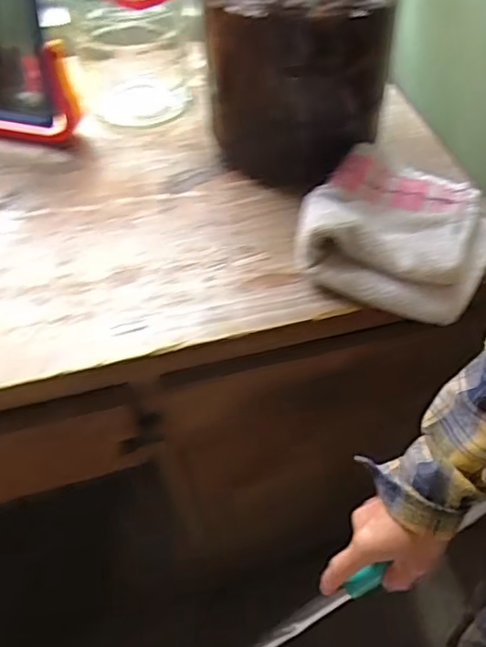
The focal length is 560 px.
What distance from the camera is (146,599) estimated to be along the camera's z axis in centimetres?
133.0

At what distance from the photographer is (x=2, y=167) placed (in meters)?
0.712

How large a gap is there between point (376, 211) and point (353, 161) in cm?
7.9

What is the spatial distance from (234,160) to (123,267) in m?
0.185

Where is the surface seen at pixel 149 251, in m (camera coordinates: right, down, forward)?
(-0.094, -0.077, 0.594)

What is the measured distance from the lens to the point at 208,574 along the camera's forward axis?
1344 mm

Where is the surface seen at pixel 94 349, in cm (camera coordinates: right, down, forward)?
(-12.7, 2.0, 51.2)

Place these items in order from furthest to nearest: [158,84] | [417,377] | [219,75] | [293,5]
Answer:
[158,84], [417,377], [219,75], [293,5]

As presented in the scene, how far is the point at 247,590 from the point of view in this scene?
4.408ft

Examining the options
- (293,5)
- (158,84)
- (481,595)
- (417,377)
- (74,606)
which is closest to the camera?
(293,5)

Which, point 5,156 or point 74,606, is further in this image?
point 74,606

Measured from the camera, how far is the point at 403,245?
51.7 cm

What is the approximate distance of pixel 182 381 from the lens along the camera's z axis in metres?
0.566

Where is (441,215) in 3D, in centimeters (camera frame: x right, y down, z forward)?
(20.7, -11.3, 55.8)

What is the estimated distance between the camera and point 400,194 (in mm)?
594

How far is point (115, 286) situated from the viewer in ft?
1.861

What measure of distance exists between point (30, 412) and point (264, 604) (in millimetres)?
1004

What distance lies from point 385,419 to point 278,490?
0.644 ft

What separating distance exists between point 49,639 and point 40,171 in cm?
103.2

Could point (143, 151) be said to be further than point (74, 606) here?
No

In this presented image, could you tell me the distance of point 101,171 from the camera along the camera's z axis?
0.701 meters

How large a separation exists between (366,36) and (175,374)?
384mm

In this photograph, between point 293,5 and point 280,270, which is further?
point 280,270
